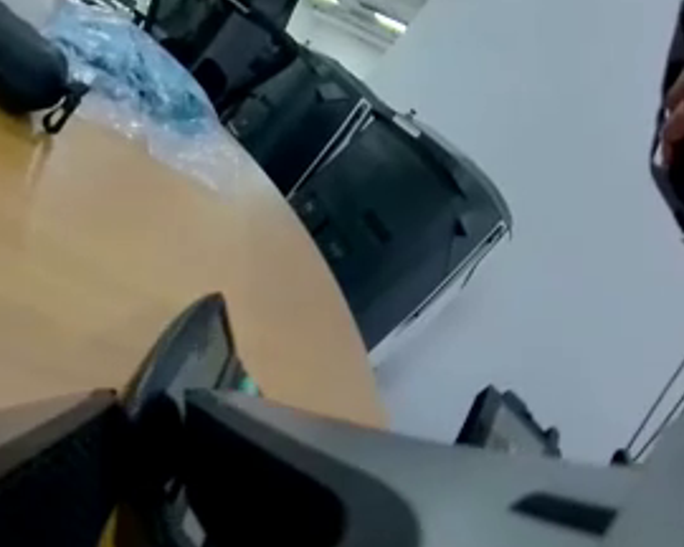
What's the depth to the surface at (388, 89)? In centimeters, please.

Looks like 240.8cm.

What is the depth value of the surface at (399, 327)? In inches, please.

Roughly 51.3in.

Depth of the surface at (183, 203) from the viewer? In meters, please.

About 0.269m.

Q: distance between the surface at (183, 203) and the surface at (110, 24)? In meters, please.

0.248m or so.

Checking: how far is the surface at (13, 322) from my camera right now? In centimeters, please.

10.6cm or so.

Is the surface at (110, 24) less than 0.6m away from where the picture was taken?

Yes

